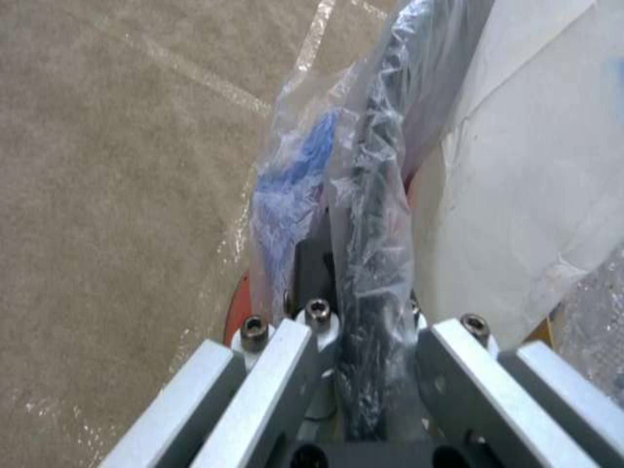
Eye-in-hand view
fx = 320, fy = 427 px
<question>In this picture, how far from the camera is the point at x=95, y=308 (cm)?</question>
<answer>44.9 cm</answer>
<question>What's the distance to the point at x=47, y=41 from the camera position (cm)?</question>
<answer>63.4 cm</answer>
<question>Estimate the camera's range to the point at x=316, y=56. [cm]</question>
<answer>88.1 cm</answer>
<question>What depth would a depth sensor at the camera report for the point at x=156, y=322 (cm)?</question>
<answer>46.4 cm</answer>
